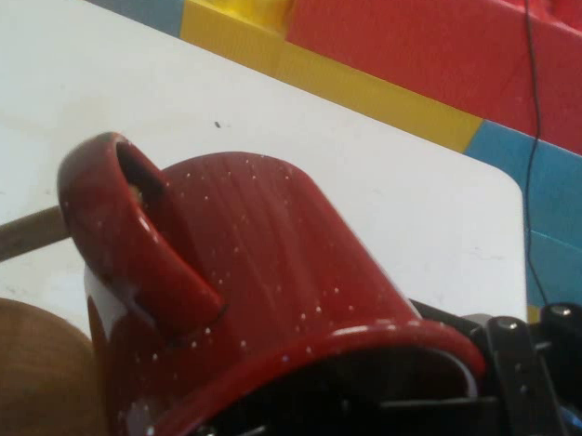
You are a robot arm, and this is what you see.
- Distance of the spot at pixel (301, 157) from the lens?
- The depth is 45 cm.
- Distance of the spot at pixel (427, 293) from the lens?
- The depth is 39 cm.
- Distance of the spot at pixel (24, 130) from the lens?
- The depth is 39 cm.
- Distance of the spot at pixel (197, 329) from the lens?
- The depth is 11 cm.
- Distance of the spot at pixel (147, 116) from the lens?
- The depth is 43 cm.
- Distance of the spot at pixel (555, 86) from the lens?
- The depth is 70 cm.
